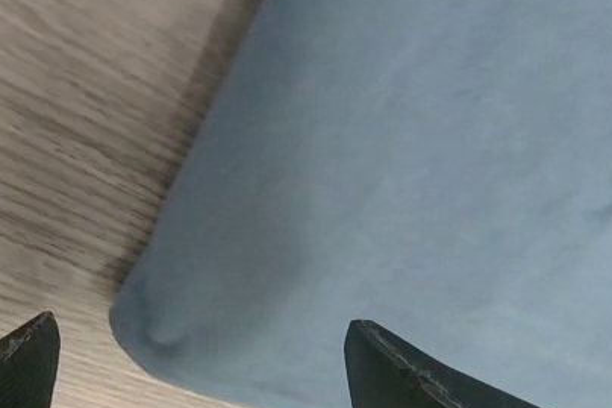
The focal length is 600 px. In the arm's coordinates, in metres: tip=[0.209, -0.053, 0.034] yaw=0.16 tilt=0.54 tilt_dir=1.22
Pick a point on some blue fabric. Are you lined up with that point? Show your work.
Blue fabric: pixel (449, 149)
Where the gripper would land: (184, 293)
Offset right in the picture ≈ 0.080 m
Offset up in the picture ≈ 0.037 m
Picture right, in the arm's axes = (cos(yaw), sin(yaw)) = (cos(0.16), sin(0.16)) = (0.987, 0.159)
Picture up, in the arm's axes = (-sin(yaw), cos(yaw)) = (-0.159, 0.987)
Move = offset right · picture right + offset up · picture up = 0.080 · (0.987, 0.159) + 0.037 · (-0.159, 0.987) = (0.073, 0.049) m
New position = tip + move = (0.209, -0.053) + (0.073, 0.049) = (0.282, -0.004) m
Length of the move = √(0.073² + 0.049²) = 0.088 m
Lined up (within 0.02 m)? 0.088 ≥ 0.02, so no
